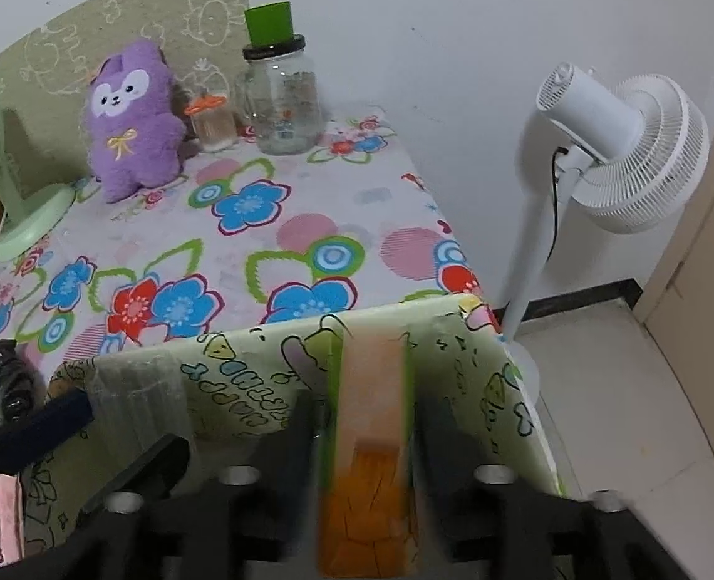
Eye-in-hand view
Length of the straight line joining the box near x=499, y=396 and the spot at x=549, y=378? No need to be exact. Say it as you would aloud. one thousand twenty-seven millimetres
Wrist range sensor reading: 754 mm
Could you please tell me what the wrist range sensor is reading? The wrist range sensor is reading 754 mm.
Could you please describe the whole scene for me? The view looks over a container with a pale, cartoon-patterned lining towards a surface covered with a colourful flowered cloth, where a few items stand near the back. A white fan stands on the tiled floor to the right, beside a plain pale wall. Blurry dark gripper parts and an orange and peach-coloured object are in the foreground.
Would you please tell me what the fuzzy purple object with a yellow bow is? It is a plush toy.
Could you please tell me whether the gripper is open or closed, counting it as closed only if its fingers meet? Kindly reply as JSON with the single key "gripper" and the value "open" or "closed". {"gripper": "open"}
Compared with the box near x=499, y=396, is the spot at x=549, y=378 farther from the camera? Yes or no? yes
